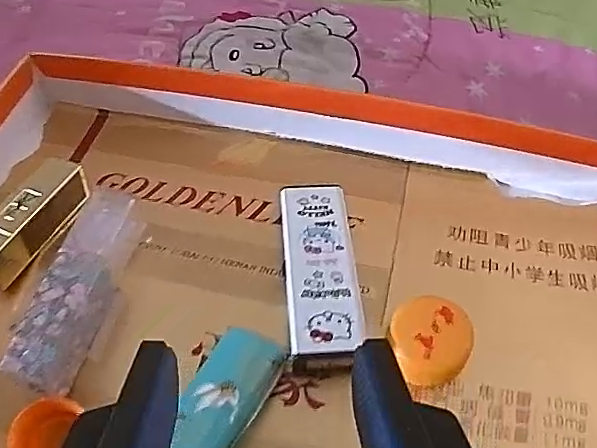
Between the white box near 323,271 and the teal box near 221,406, which is further from where the shot was taken? Answer: the white box
Teleop here, how wide is the white box near 323,271 so I can set the jaws? Answer: 1 inch
I'd like to know the distance between the white box near 323,271 and the teal box near 221,406. Answer: 2 inches
